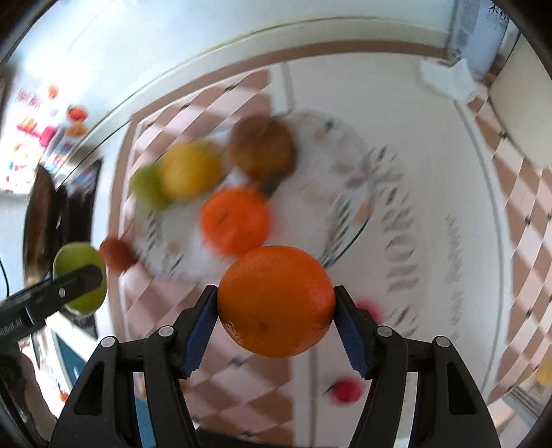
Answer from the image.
<question>Need the farther of point (439, 199) and point (360, 119) from the camera.
[A] point (439, 199)
[B] point (360, 119)</question>
<answer>B</answer>
<question>closer one? point (189, 397) / point (140, 307)
[A] point (189, 397)
[B] point (140, 307)</question>
<answer>A</answer>
<question>Depth-wise, point (200, 371) or point (351, 403): which comes first?
[A] point (200, 371)
[B] point (351, 403)</question>
<answer>B</answer>
<question>Find the distance between point (246, 247) and the camera.
[A] 511 millimeters
[B] 880 millimeters
[C] 172 millimeters
[D] 297 millimeters</question>
<answer>C</answer>
<question>How far is point (140, 307) away from point (200, 371)?
[A] 129 millimeters
[B] 222 millimeters</question>
<answer>A</answer>
<question>how far between point (360, 119) and point (439, 199)
[A] 122 millimeters
[B] 51 millimeters
[C] 79 millimeters</question>
<answer>A</answer>
